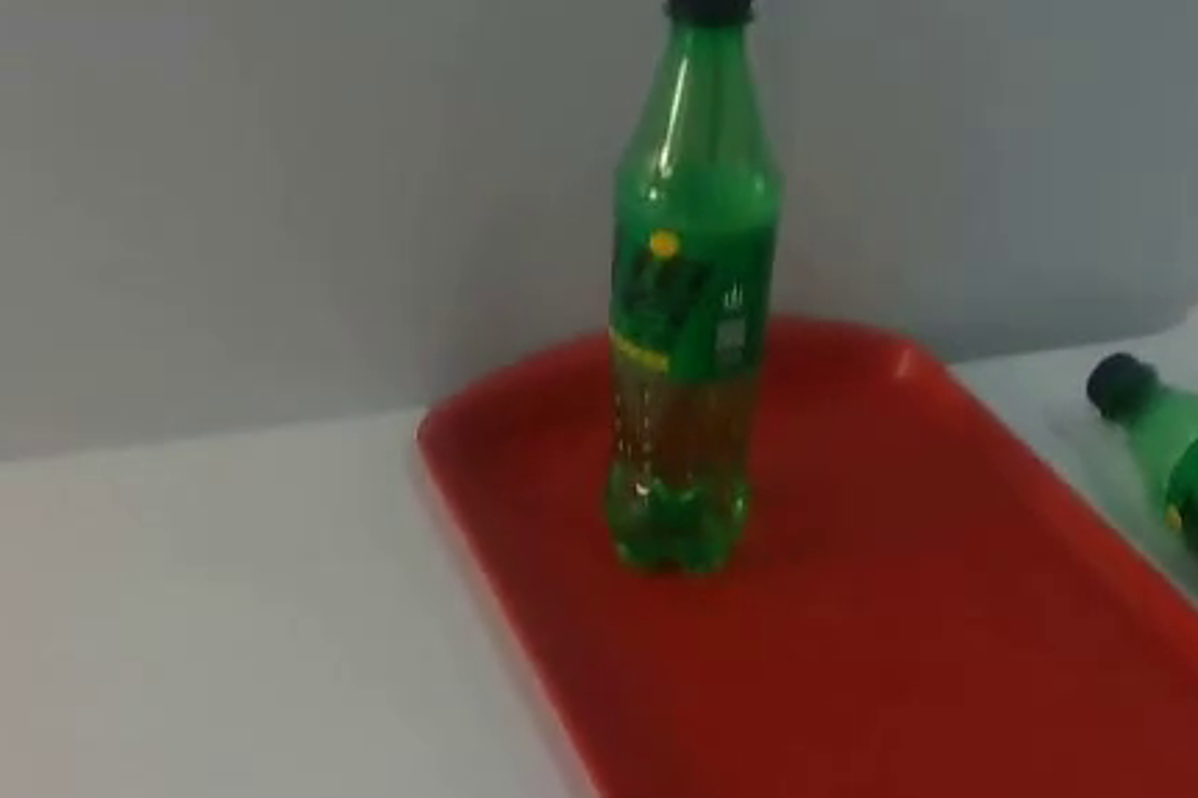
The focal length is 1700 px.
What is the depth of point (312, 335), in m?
0.724
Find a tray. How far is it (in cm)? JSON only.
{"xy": [974, 718], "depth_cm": 62.0}
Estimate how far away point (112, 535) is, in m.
0.679
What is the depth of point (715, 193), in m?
0.583
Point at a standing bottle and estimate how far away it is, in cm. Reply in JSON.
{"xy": [690, 301], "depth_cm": 60.0}
